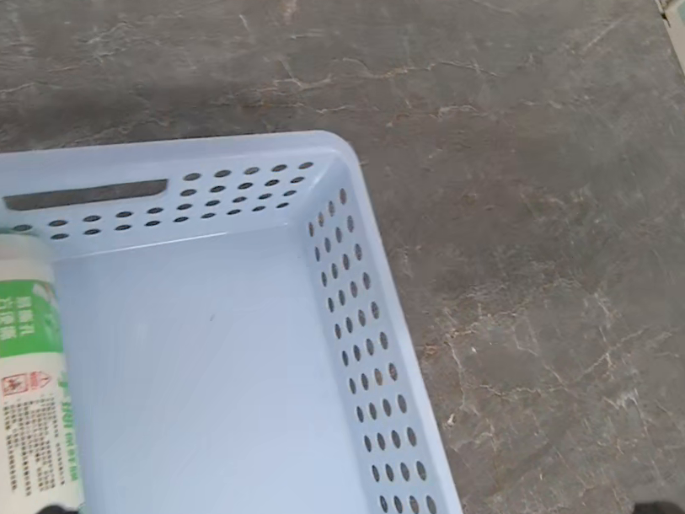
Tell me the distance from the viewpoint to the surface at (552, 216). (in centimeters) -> about 45.0 centimetres
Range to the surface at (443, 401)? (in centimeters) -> about 36.2 centimetres
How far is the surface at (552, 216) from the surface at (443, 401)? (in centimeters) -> about 17.9 centimetres
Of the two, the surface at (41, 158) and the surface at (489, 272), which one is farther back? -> the surface at (489, 272)
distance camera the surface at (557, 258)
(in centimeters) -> about 43.8 centimetres
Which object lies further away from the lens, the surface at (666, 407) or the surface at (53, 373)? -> the surface at (666, 407)
